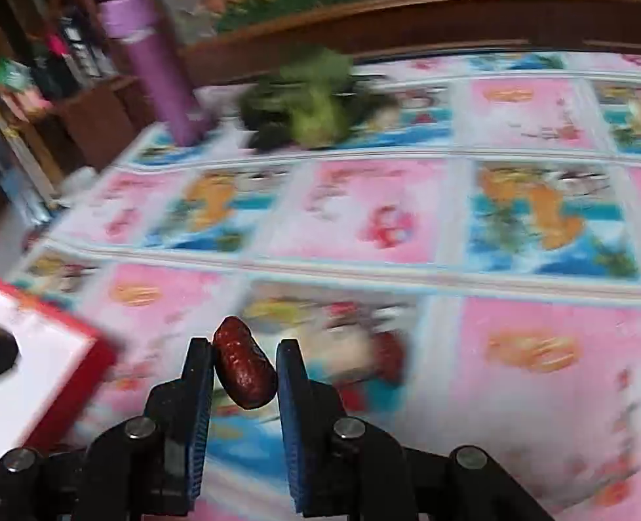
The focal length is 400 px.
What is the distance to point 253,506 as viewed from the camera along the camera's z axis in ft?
0.55

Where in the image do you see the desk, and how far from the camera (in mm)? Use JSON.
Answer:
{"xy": [544, 347], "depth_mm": 190}

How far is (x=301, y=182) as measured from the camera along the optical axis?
0.36m

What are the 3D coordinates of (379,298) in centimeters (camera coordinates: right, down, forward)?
(3.6, 2.3, 24.3)

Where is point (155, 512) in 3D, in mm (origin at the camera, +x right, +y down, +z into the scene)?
(-29, 50, 62)

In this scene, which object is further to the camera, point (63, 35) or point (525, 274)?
point (63, 35)

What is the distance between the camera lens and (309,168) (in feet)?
1.22

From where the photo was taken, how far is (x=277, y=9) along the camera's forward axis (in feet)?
3.68

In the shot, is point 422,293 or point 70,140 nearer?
point 422,293

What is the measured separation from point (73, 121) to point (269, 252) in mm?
1604

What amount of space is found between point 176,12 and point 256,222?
1336 millimetres

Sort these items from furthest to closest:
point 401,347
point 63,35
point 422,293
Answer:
1. point 63,35
2. point 422,293
3. point 401,347

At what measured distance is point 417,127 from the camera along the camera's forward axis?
0.38m

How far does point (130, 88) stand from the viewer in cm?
128.8

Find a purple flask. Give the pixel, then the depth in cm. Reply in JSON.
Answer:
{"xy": [157, 65], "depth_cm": 43.0}

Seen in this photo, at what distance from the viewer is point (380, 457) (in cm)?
7.3

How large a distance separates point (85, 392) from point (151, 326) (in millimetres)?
70

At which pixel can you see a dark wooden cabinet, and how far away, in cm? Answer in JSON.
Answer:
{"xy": [478, 19], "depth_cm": 93.4}

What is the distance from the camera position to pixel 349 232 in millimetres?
294

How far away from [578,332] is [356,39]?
113.4 cm
